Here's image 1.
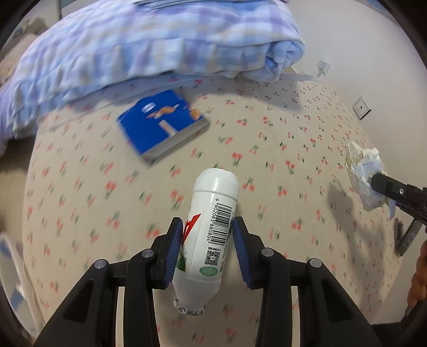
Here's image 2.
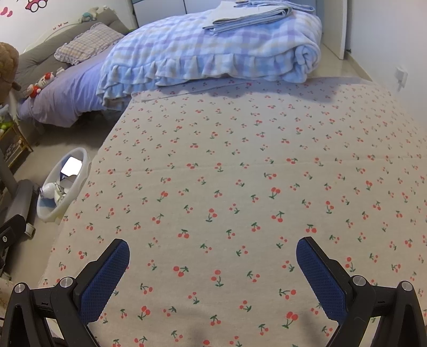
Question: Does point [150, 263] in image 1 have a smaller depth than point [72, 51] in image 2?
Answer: Yes.

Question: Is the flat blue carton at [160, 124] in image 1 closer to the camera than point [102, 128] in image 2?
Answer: Yes.

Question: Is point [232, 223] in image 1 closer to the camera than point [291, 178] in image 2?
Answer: Yes.

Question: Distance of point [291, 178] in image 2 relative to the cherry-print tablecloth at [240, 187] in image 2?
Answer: 73mm.

